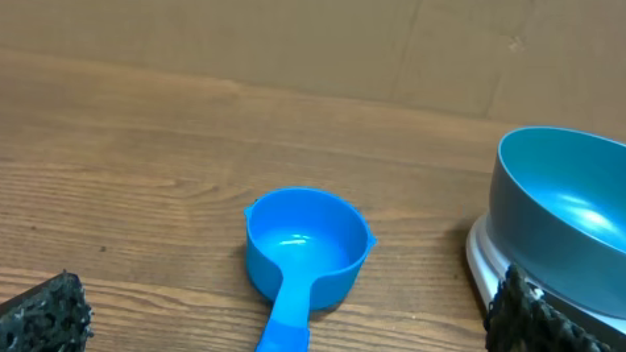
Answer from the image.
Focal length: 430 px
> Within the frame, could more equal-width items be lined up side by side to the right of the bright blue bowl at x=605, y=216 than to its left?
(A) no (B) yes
A
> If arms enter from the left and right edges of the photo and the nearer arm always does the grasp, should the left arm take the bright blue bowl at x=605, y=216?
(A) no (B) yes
A
